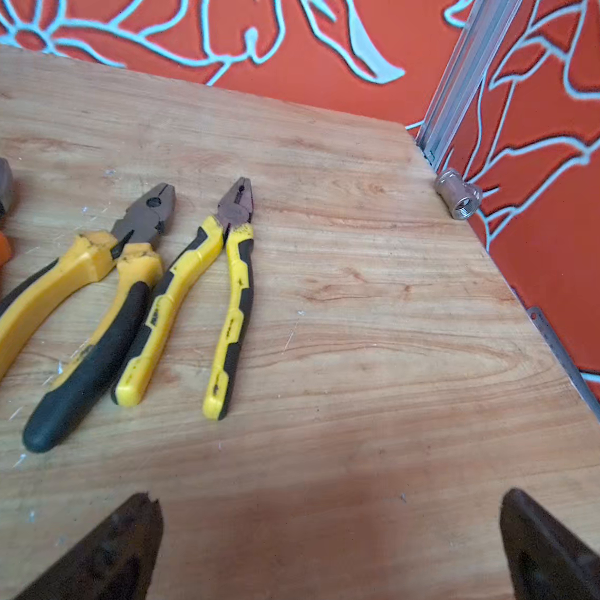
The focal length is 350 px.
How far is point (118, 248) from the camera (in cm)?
20.1
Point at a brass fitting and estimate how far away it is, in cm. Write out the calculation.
Pixel: (460, 193)
Opposite edges: (439, 175), (475, 212)
Apparent size = √((475 − 439)² + (212 − 175)²) = 52 px
True size ≈ 5.1 cm
Distance from the camera = focal length × true size ÷ apparent size = 350 × 5.1 ÷ 52 = 34.3 cm
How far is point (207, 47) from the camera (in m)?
0.397
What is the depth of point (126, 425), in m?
0.158
